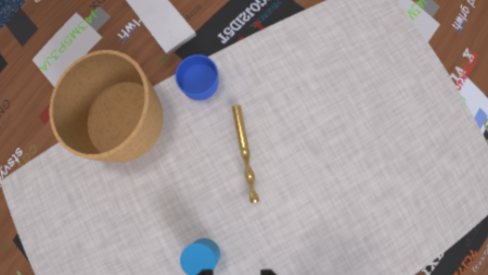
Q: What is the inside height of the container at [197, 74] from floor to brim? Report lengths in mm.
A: 15
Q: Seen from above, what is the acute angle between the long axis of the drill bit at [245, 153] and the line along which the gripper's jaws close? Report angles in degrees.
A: 80
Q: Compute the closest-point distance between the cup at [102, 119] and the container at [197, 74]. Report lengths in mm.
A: 18
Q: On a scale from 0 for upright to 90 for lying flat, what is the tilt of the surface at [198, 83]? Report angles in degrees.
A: 90
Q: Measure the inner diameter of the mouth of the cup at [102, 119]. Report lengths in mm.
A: 78
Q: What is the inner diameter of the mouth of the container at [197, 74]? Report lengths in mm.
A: 34
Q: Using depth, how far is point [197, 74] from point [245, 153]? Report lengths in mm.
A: 81
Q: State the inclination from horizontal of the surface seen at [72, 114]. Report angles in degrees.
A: 86
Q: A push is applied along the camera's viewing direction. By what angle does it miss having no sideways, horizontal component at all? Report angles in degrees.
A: 11
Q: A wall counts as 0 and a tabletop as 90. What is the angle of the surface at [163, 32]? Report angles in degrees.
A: 90
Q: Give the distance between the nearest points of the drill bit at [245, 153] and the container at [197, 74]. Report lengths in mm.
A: 20
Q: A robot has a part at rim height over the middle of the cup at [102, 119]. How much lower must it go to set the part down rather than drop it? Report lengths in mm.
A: 55
